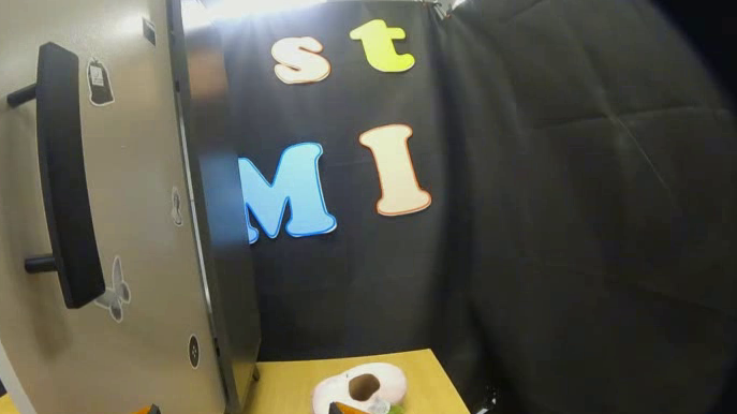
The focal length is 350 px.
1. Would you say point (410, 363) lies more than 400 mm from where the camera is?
yes
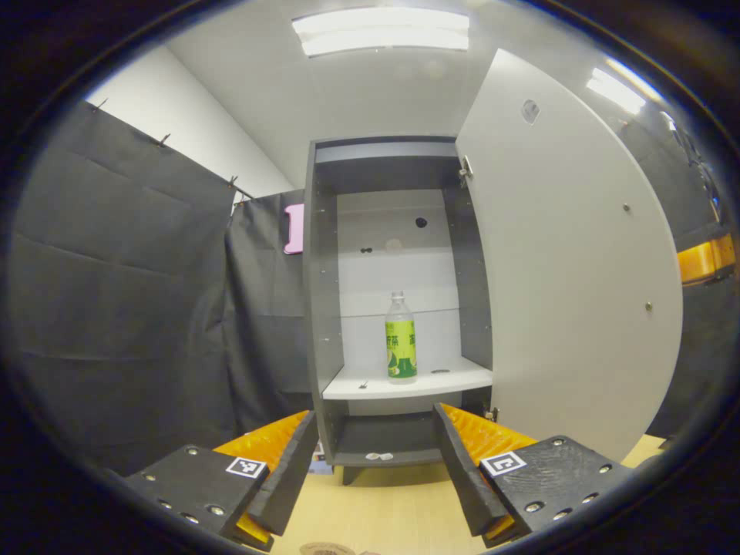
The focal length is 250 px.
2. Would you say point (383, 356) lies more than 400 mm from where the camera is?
yes
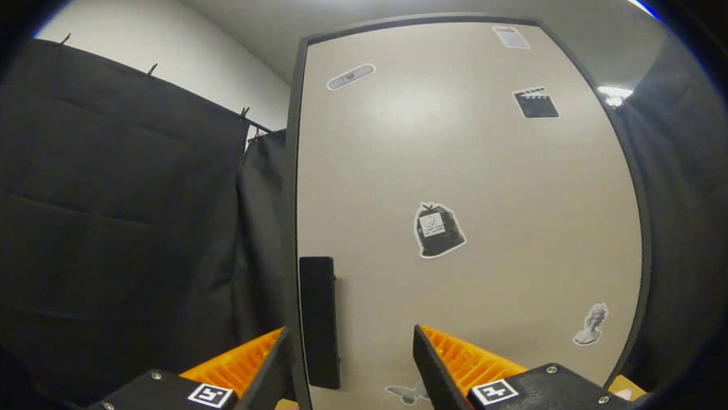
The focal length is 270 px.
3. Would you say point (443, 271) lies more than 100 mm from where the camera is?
yes
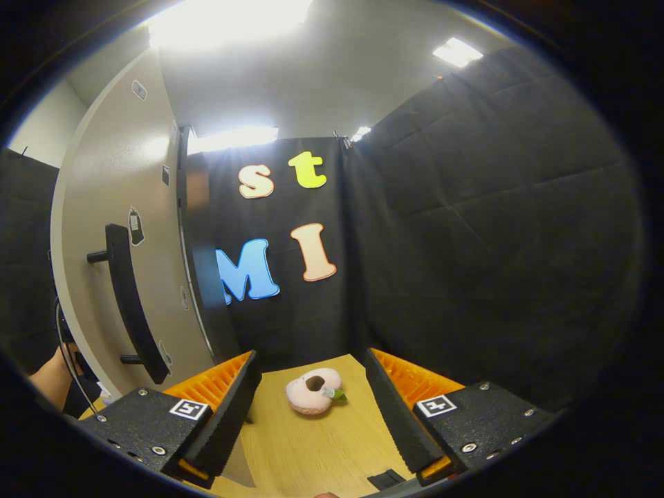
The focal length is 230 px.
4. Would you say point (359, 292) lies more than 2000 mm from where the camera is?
no
